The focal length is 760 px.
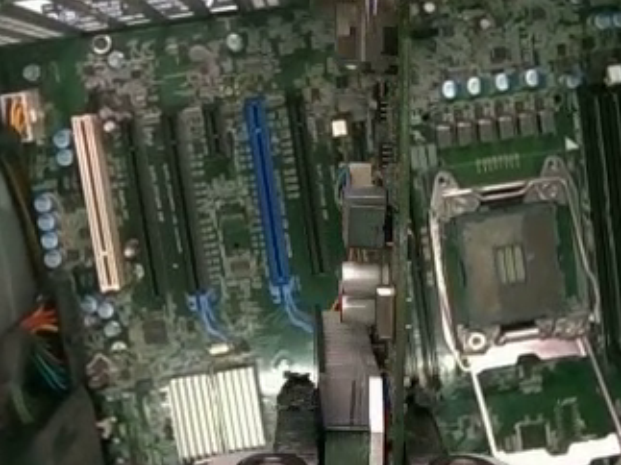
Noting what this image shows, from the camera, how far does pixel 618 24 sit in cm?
36.3

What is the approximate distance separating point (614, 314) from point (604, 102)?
10.7 centimetres

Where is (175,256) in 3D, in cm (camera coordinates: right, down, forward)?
(-6.7, 1.1, 37.8)

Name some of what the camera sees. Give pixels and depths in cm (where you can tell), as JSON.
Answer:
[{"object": "motherboard", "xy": [202, 279], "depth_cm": 37.9}, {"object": "CPU socket", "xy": [510, 273], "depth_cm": 38.2}, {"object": "gpu", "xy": [364, 223]}]

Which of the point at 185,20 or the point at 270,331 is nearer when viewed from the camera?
the point at 185,20

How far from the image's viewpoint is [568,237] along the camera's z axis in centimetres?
38.1

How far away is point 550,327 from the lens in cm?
38.4

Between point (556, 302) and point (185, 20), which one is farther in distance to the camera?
point (556, 302)

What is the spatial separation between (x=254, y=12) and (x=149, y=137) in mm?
80

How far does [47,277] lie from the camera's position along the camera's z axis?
37.7 cm

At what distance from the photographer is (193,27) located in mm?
364

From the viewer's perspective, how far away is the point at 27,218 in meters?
0.37

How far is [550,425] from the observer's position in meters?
0.40

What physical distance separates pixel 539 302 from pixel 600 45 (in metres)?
0.13

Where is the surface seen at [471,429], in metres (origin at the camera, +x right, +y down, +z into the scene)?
(0.083, 0.100, 0.394)

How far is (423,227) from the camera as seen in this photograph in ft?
1.24

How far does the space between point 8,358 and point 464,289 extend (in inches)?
8.43
